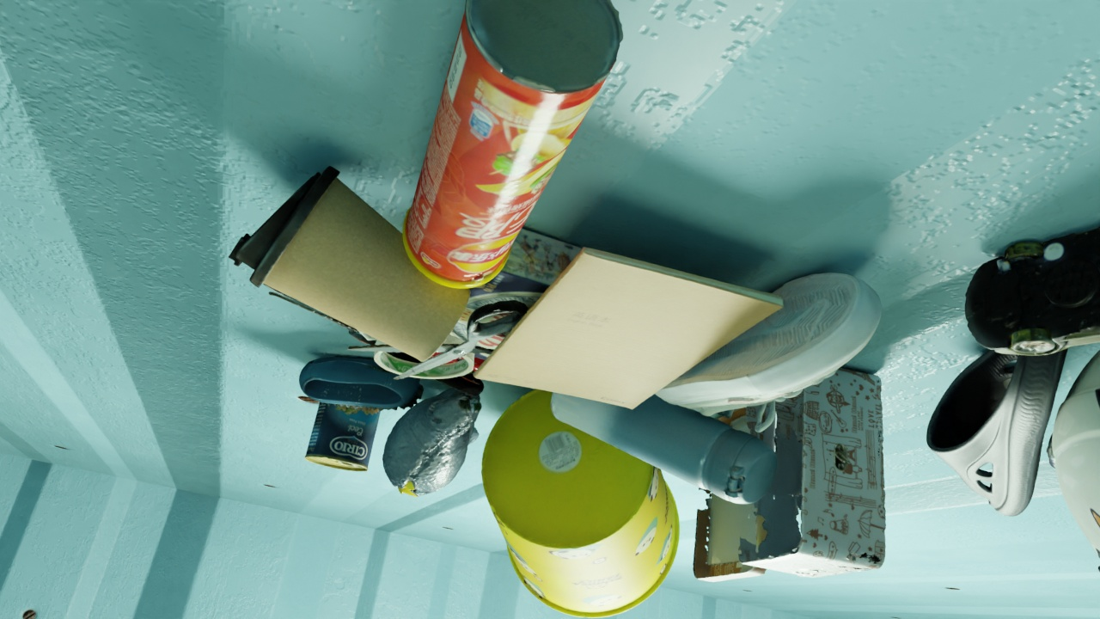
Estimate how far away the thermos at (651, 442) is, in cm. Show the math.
Edges: (555, 393), (768, 492)
Actual size parallel to the image plane ≈ 21.9 cm
Size in pixels = √((768 − 555)² + (492 − 393)²) = 235 px
Focal length ≈ 790 px
Distance from the camera = focal length × actual size ÷ size in pixels = 790 × 21.9 ÷ 235 = 73.6 cm
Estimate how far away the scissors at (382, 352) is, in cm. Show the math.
Edges: (269, 292), (468, 331)
Actual size parallel to the image plane ≈ 19.4 cm
Size in pixels = √((468 − 269)² + (331 − 292)²) = 203 px
Distance from the camera = focal length × actual size ÷ size in pixels = 790 × 19.4 ÷ 203 = 75.5 cm
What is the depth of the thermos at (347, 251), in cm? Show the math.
Edges: (277, 209), (433, 353)
Actual size parallel to the image plane ≈ 14.3 cm
Size in pixels = √((433 − 277)² + (353 − 209)²) = 212 px
Distance from the camera = focal length × actual size ÷ size in pixels = 790 × 14.3 ÷ 212 = 53.3 cm
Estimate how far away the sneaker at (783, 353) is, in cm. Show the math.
Edges: (706, 415), (863, 281)
Actual size parallel to the image plane ≈ 16.0 cm
Size in pixels = √((863 − 706)² + (415 − 281)²) = 206 px
Distance from the camera = focal length × actual size ÷ size in pixels = 790 × 16.0 ÷ 206 = 61.4 cm
